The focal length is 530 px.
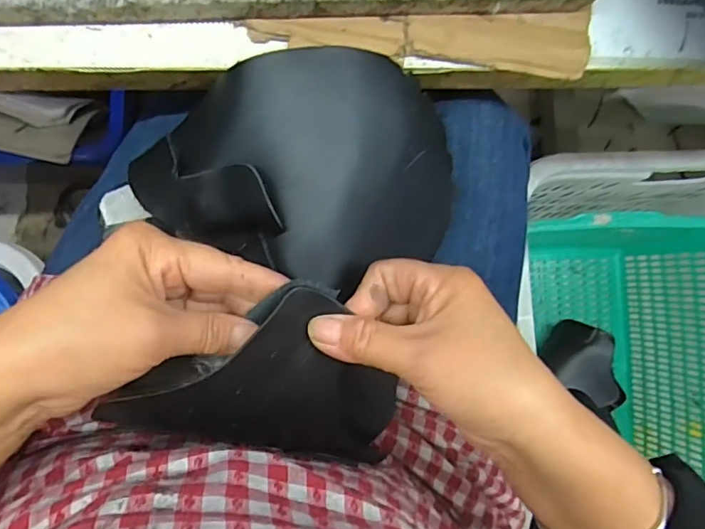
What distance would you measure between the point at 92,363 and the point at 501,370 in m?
0.179

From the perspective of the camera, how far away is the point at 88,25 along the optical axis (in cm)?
30.5

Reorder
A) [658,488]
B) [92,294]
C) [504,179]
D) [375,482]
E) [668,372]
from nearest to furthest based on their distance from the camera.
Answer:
[92,294], [658,488], [375,482], [504,179], [668,372]

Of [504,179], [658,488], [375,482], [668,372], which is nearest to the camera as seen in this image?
[658,488]

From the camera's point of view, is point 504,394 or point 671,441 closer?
point 504,394

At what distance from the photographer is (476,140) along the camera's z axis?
40.3 cm

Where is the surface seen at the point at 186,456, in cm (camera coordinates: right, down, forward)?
(-7.7, 8.9, 24.7)

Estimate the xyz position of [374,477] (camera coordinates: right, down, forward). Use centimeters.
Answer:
(1.3, 12.7, 31.8)

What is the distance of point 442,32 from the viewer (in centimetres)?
33.5

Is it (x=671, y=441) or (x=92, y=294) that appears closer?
(x=92, y=294)

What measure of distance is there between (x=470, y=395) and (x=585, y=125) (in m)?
1.050

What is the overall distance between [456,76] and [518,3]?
0.184ft

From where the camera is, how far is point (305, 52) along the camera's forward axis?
291mm

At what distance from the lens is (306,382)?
11.09 inches

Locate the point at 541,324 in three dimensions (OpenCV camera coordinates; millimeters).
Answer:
(408, 130, 1150)

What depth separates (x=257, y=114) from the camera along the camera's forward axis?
0.291 meters

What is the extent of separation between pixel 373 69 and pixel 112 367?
0.691 ft

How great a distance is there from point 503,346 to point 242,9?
0.777 ft

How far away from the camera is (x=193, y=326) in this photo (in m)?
0.252

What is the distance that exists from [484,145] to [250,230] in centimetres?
19.9

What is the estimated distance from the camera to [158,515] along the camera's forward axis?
0.194 m

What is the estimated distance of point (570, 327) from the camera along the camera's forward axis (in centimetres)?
109.1
